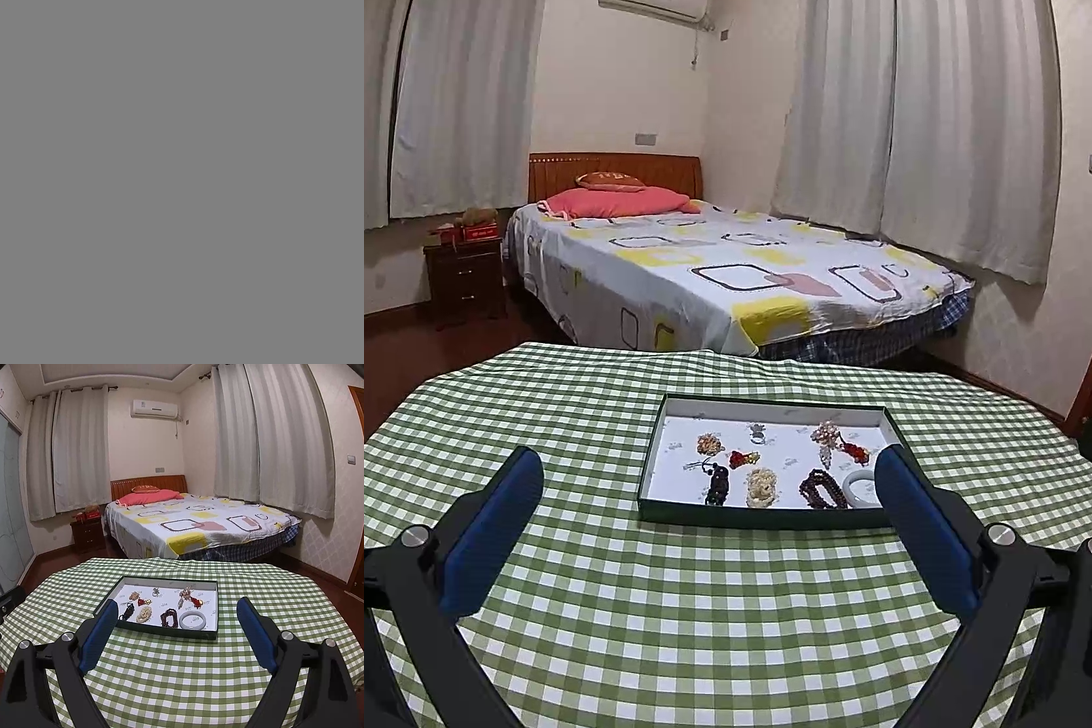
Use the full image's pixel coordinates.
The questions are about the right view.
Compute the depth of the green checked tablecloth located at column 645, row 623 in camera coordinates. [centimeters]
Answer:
28.9 cm
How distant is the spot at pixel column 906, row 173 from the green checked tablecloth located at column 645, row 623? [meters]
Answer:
2.056 m
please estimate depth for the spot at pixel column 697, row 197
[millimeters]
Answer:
2986 mm
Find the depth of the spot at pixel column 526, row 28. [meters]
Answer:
1.560 m
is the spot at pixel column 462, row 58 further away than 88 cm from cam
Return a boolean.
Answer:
true
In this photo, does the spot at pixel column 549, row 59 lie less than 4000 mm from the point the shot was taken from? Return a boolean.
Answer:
true
